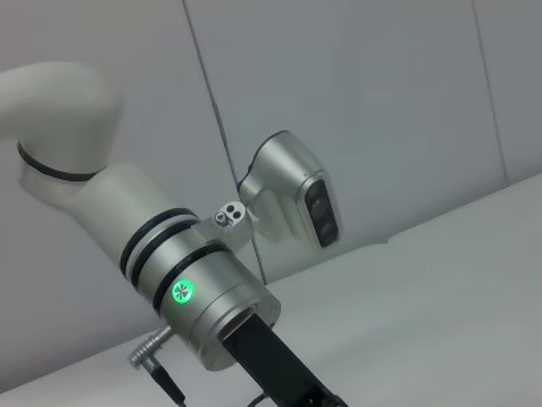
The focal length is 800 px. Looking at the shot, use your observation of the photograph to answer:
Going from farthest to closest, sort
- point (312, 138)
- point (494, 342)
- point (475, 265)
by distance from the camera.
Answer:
point (312, 138)
point (475, 265)
point (494, 342)

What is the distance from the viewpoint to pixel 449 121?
3.573 ft

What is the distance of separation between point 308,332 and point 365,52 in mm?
402

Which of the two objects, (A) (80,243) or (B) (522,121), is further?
(B) (522,121)

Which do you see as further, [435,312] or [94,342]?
[94,342]

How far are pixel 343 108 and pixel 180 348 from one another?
1.234ft

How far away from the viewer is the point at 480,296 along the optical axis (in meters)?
0.766

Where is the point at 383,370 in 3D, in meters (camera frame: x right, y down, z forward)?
(0.095, 0.140, 0.666)

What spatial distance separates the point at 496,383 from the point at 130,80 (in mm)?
537

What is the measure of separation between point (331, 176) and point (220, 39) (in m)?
0.224

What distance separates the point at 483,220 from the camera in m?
1.000

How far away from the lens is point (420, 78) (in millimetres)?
1063

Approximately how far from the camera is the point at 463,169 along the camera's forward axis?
110.8cm

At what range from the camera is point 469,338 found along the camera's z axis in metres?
0.680

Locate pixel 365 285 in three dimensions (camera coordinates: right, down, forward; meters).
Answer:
(0.105, 0.092, 0.889)

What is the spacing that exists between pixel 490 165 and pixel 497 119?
63mm

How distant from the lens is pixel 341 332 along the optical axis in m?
0.774

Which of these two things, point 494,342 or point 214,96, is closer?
point 494,342

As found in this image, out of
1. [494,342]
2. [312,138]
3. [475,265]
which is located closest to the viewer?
[494,342]

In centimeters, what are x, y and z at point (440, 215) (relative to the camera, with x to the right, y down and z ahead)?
(23.4, 1.6, 110.4)

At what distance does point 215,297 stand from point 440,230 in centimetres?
60.0

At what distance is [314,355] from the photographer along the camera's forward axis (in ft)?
2.420

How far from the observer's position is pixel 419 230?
104.0 cm
